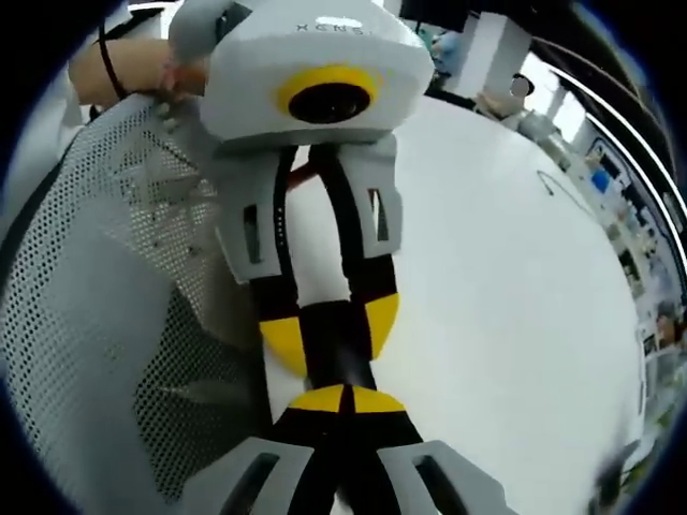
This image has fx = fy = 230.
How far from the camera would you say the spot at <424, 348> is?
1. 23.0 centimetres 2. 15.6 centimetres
2
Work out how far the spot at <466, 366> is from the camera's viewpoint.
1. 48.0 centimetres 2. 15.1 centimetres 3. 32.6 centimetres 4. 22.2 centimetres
2
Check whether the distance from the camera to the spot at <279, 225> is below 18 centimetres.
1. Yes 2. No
1
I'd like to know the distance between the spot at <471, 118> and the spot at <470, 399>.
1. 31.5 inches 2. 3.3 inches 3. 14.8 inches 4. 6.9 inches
1
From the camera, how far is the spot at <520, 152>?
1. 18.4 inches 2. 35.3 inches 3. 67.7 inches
1
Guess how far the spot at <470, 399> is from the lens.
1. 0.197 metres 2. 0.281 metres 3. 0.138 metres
3
